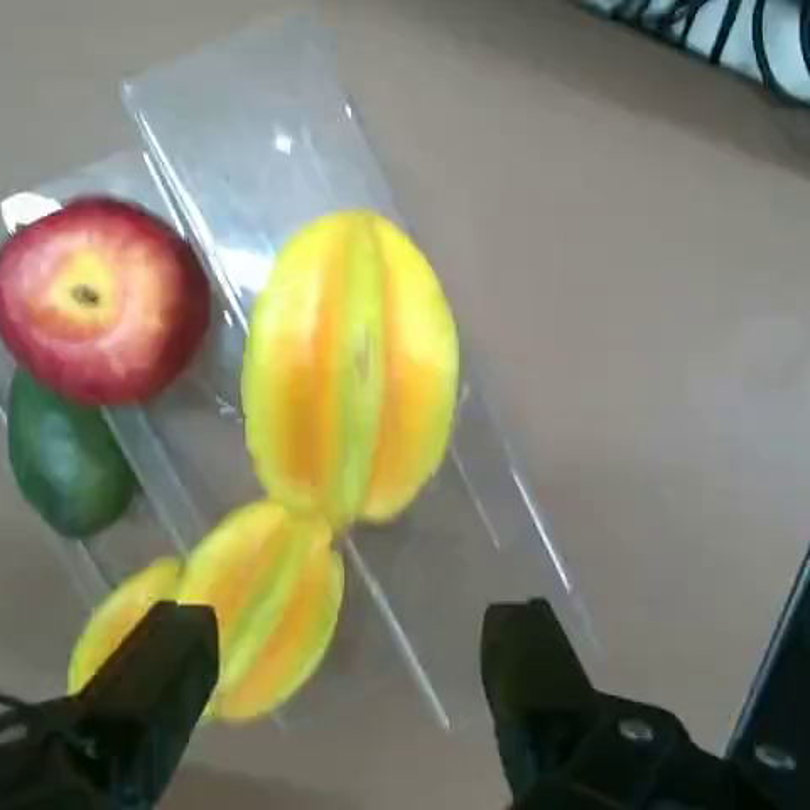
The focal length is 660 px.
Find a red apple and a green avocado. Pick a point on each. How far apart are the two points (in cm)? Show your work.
Red apple: pixel (98, 299), depth ≈ 23.4 cm
Green avocado: pixel (68, 453), depth ≈ 31.2 cm
Offset across the image ≈ 7.9 cm
Depth offset = 31.2 − 23.4 = 7.8 cm
Total distance = √(offset across the image² + depth offset²) = √(7.9² + 7.8²) = 11.1 cm
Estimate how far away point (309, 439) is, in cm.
20.5
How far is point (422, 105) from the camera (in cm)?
39.1
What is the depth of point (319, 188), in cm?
25.0
